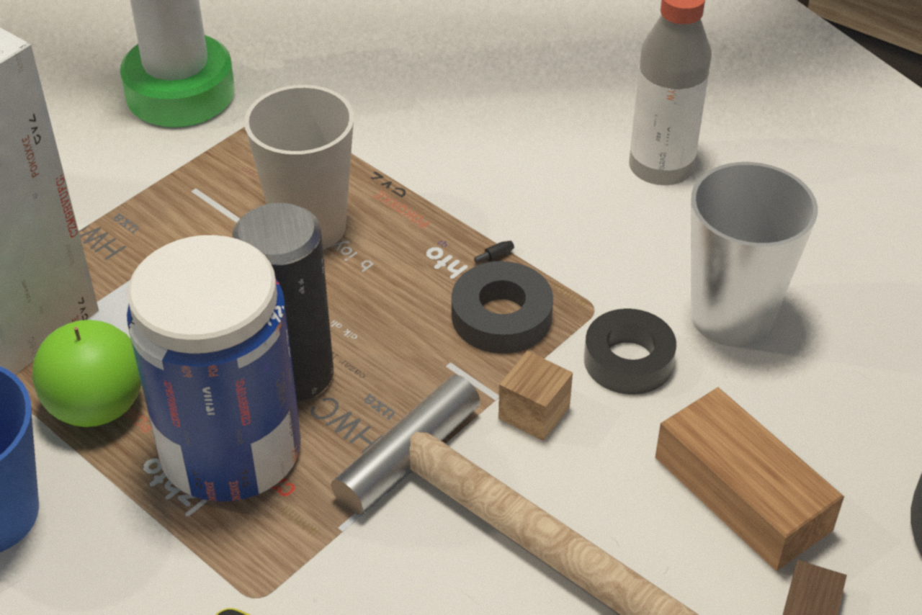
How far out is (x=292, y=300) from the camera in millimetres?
878

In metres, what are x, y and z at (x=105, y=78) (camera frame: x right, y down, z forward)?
(-0.289, -0.186, 1.187)

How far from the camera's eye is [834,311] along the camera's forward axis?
3.310ft

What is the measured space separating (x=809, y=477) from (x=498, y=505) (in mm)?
185

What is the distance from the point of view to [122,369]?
0.906 meters

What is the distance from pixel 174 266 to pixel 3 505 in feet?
0.557

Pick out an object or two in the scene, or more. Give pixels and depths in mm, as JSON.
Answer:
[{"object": "cup", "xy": [304, 171], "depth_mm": 981}, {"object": "hammer", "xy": [491, 500], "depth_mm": 867}]

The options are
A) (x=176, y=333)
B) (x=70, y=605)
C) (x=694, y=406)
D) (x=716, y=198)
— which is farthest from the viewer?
(x=716, y=198)

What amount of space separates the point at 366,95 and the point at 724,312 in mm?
371

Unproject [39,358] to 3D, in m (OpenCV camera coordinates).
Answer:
(-0.261, 0.032, 0.906)

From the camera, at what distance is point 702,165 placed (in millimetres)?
1114

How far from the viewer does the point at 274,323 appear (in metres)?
0.819

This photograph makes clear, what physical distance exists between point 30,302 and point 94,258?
104mm

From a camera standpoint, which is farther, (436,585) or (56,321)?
(56,321)

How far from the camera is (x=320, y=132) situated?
1.038 metres

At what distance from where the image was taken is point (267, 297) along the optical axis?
80.8cm

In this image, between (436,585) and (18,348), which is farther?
(18,348)

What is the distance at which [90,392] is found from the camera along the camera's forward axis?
0.895m
